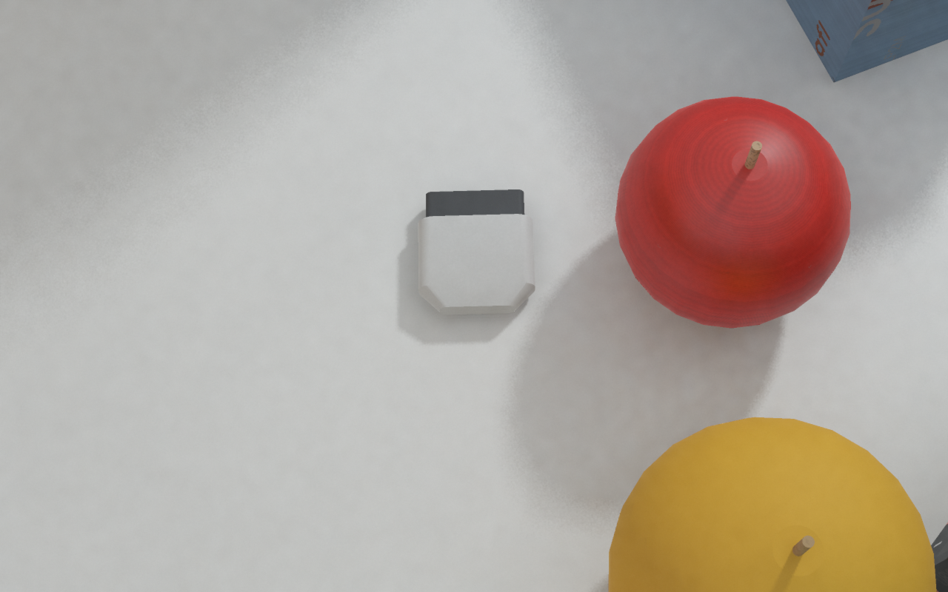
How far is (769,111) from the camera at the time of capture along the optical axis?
13.32 inches

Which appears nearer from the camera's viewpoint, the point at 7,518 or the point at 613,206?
the point at 7,518

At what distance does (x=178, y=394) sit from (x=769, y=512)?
17.0 centimetres

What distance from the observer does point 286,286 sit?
38.0cm

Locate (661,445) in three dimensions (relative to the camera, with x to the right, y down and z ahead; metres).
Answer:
(0.051, 0.041, 0.361)

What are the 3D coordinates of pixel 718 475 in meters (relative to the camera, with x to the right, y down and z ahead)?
(0.054, 0.040, 0.293)

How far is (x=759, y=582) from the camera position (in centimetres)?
28.0

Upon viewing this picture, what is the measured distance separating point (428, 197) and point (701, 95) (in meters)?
0.090

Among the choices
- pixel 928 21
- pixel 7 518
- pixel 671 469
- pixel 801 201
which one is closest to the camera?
pixel 671 469

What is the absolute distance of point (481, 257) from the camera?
1.218 ft

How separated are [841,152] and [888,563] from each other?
5.84 inches

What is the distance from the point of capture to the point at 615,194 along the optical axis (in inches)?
15.28

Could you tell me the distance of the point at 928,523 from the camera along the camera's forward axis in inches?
13.84

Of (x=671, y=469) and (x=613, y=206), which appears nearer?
(x=671, y=469)

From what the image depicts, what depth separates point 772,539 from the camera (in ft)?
0.924

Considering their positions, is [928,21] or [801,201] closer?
[801,201]

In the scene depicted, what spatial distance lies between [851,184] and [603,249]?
0.076 meters

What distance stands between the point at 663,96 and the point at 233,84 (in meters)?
0.131

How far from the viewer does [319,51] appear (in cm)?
40.8

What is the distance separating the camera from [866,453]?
0.306 metres

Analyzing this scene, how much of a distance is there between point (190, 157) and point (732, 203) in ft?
0.543

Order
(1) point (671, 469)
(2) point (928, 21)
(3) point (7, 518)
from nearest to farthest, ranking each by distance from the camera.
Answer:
1. (1) point (671, 469)
2. (3) point (7, 518)
3. (2) point (928, 21)

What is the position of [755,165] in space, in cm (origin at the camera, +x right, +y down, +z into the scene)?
(7.0, -3.2, 32.7)
